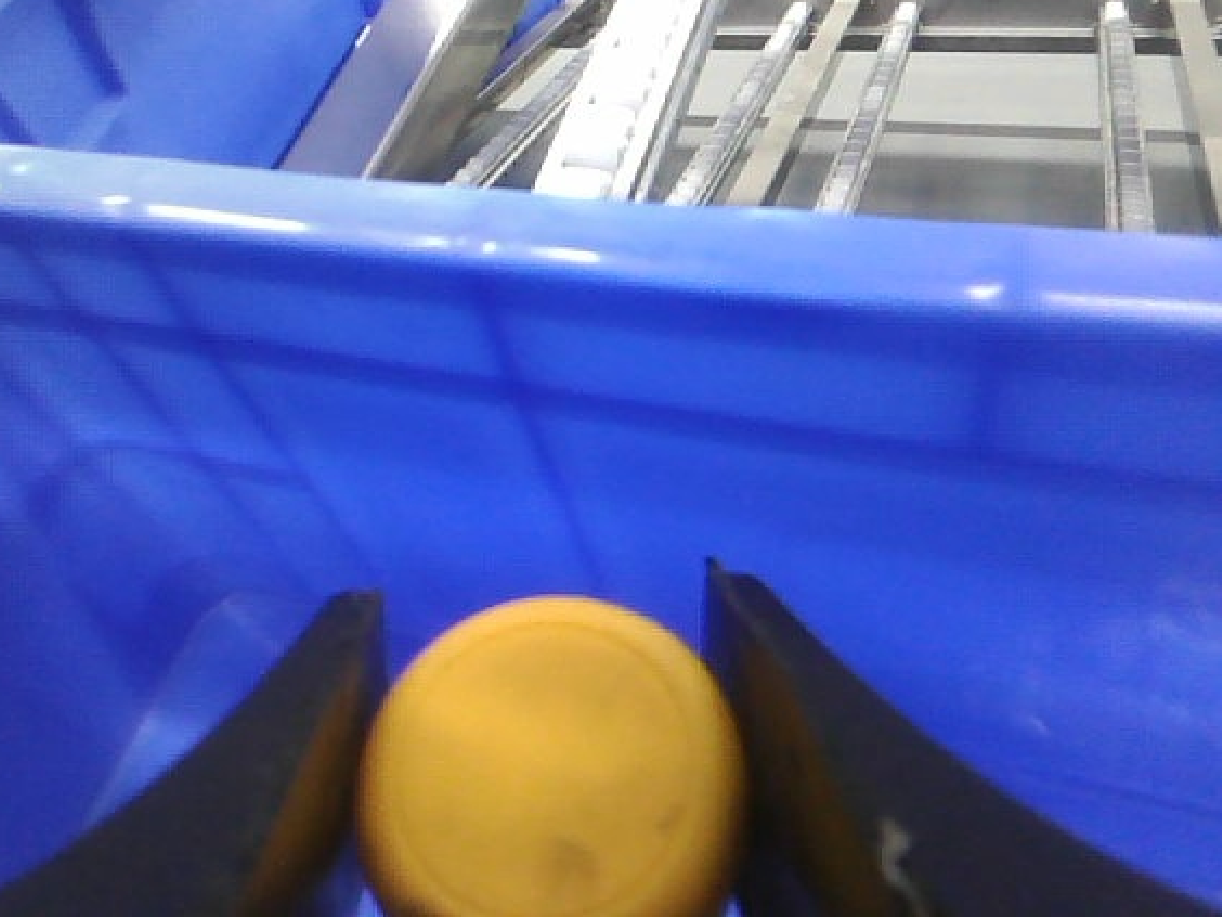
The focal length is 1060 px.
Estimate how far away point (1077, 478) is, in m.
0.15
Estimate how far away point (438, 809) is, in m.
0.09
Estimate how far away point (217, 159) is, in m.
0.39
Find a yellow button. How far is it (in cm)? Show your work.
Pixel: (553, 764)
Opposite edges: (365, 757), (739, 757)
Size in the image = 739 − 365 = 374 px
True size ≈ 3.4 cm
Distance = focal length × true size ÷ size in the image = 1060 × 3.4 ÷ 374 = 9.6 cm
